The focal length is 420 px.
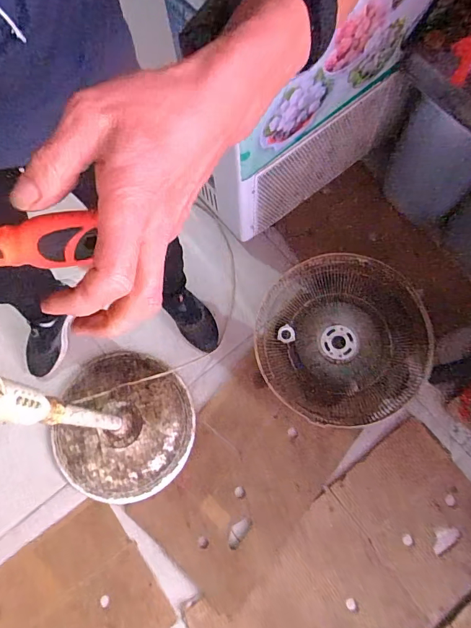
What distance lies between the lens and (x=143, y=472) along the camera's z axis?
104.1 cm

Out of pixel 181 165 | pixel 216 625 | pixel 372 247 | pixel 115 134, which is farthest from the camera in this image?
pixel 372 247

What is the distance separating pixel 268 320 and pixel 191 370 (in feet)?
0.824

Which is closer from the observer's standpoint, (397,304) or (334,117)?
(334,117)

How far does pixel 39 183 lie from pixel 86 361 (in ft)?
3.277

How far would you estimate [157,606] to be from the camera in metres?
0.982

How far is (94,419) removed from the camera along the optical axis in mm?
879

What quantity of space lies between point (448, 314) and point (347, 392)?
0.302m

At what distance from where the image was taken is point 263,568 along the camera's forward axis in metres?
0.997

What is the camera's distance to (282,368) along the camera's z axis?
1.083m

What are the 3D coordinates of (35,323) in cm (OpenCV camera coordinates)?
(-51.6, 2.5, 108.1)

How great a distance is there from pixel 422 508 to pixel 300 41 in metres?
1.070

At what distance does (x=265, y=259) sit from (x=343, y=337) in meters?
0.327

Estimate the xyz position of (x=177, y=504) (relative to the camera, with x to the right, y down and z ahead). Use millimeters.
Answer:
(-145, 477, 1047)

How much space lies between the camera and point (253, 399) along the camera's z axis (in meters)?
1.116

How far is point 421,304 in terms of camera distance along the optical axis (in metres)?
1.050

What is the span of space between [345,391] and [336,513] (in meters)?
0.297

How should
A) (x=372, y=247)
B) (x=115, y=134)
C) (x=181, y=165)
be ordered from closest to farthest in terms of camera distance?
(x=115, y=134)
(x=181, y=165)
(x=372, y=247)

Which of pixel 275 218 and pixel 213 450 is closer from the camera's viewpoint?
pixel 213 450

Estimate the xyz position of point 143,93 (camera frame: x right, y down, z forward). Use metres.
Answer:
(-0.049, -0.118, 0.224)

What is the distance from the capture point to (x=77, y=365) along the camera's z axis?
1149 millimetres

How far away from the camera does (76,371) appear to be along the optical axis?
3.745 feet

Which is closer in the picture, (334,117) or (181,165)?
(181,165)
